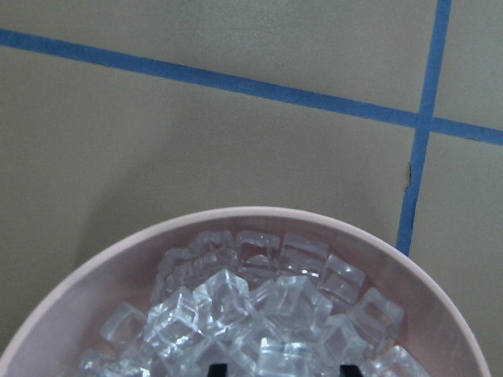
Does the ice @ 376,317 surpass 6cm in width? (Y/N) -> N.
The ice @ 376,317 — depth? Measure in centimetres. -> 18.3cm.
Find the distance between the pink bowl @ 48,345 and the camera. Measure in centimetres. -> 14.9cm.
